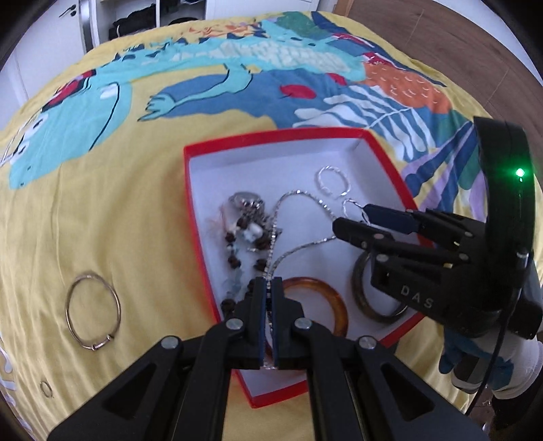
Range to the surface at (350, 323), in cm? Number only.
15.4

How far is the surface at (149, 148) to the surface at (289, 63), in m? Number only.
0.349

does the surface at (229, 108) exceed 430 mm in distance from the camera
No

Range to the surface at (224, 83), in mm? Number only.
266

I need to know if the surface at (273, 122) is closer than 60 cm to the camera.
Yes

